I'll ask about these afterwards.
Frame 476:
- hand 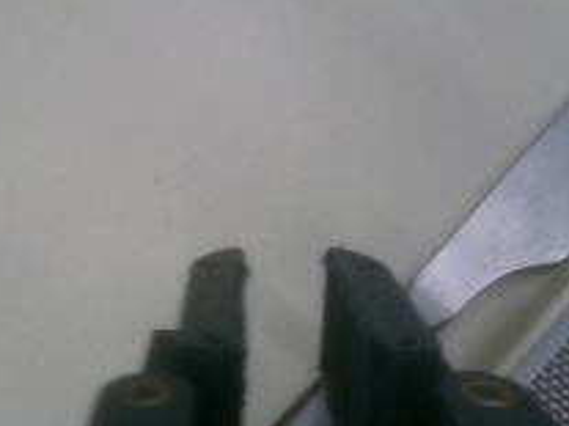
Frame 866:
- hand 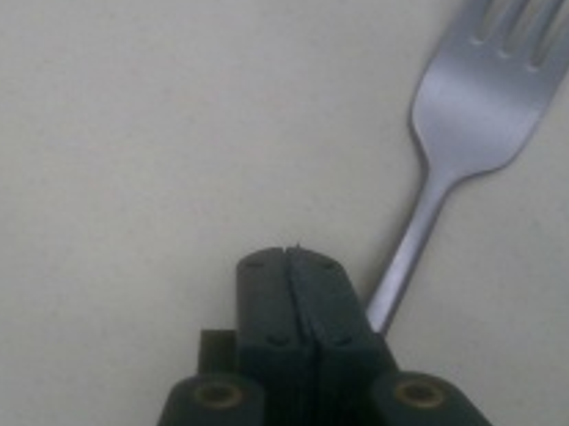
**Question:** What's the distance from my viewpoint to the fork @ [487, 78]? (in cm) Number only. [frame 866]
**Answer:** 12.5

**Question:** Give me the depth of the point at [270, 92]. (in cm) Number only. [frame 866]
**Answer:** 12.3

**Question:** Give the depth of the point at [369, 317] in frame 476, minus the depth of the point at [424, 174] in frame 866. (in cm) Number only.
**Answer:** -4.0

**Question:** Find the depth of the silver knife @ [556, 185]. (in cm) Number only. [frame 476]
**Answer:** 13.5

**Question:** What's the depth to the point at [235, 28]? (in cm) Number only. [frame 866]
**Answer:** 12.5

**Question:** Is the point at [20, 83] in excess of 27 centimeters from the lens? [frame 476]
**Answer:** No.

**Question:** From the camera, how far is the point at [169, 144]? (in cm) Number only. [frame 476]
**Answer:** 14.8

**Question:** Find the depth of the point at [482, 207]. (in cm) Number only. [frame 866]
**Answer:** 12.0

